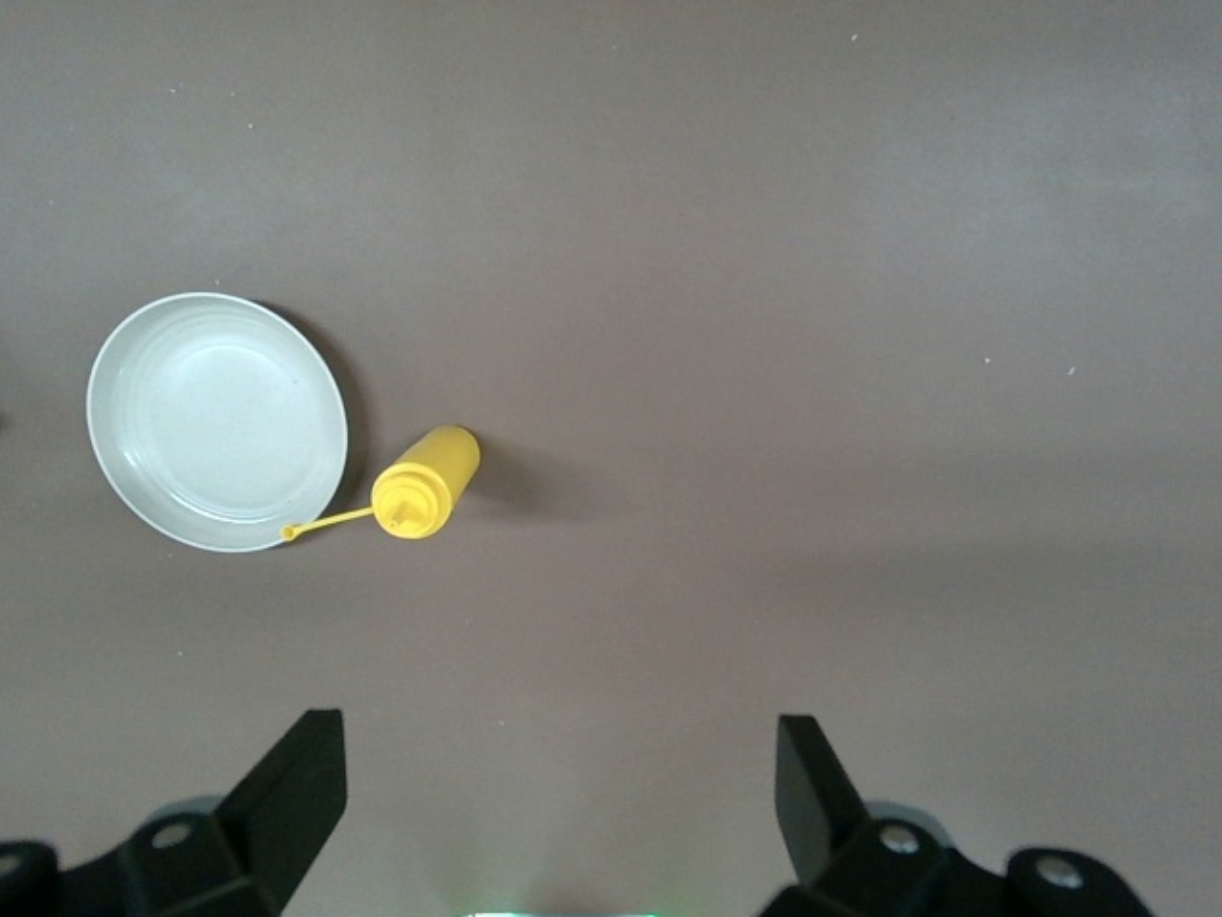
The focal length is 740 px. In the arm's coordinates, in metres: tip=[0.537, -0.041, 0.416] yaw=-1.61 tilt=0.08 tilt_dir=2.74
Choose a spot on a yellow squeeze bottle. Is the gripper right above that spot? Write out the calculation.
Yellow squeeze bottle: pixel (413, 497)
Spot straight below the gripper: (611, 437)
Gap right in the picture ≈ -0.112 m
Gap up in the picture ≈ -0.011 m
Picture right, in the arm's axes = (cos(yaw), sin(yaw)) = (cos(-1.61), sin(-1.61)) = (-0.039, -0.999)
Picture up, in the arm's axes = (-sin(yaw), cos(yaw)) = (0.999, -0.039)
Move = gap right * picture right + gap up * picture up = -0.112 * (-0.039, -0.999) + (-0.011) * (0.999, -0.039) = (-0.007, 0.112) m
New position = tip + move = (0.537, -0.041) + (-0.007, 0.112) = (0.530, 0.071) m
Distance to move = sqrt((-0.007)^2 + 0.112^2) = 0.112 m
Lined up (within 0.02 m)? 0.112 >= 0.02, so no
